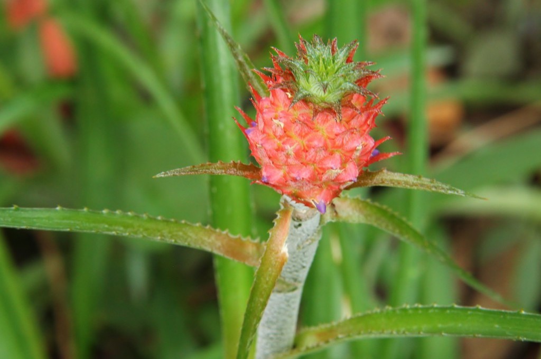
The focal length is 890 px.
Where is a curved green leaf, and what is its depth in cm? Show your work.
Pixel: (403, 233)
Endpoints: (335, 199), (513, 304)
Apparent span = √((513 − 335)² + (304 − 199)²) = 207 px
Physical span ≈ 10.0 cm
Depth = focal length × physical span ÷ apparent span = 890 × 10.0 ÷ 207 = 43.0 cm
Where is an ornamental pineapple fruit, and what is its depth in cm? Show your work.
Pixel: (315, 123)
Endpoints: (301, 202), (328, 42)
Apparent span = √((328 − 301)² + (202 − 42)²) = 162 px
Physical span ≈ 7.1 cm
Depth = focal length × physical span ÷ apparent span = 890 × 7.1 ÷ 162 = 39.0 cm
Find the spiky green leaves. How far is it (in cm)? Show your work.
Pixel: (323, 73)
Endpoints: (269, 69), (378, 76)
Apparent span = √((378 − 269)² + (76 − 69)²) = 109 px
Physical span ≈ 4.7 cm
Depth = focal length × physical span ÷ apparent span = 890 × 4.7 ÷ 109 = 38.4 cm
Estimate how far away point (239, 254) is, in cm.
44.5
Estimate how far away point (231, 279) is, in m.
0.51
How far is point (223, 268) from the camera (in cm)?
51.3
